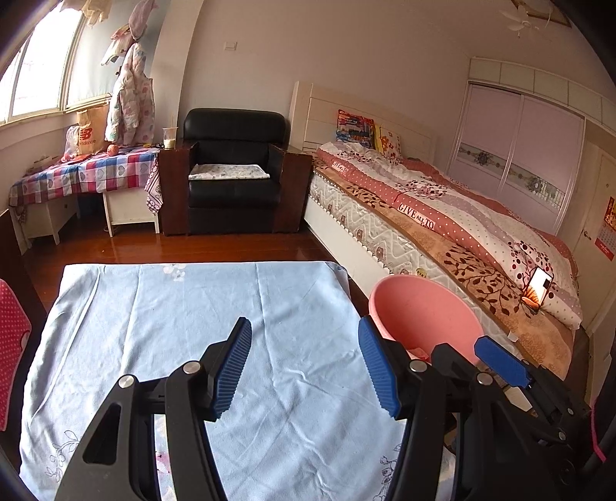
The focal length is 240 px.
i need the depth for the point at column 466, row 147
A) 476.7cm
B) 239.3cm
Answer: B)
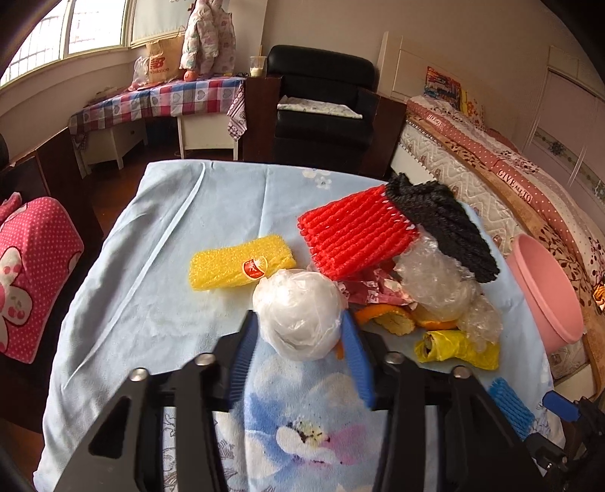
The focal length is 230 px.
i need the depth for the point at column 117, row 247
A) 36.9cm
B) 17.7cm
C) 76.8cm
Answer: B)
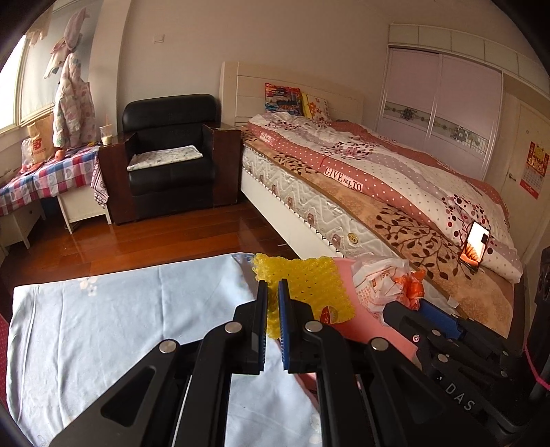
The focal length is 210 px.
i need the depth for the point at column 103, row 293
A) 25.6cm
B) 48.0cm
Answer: A)
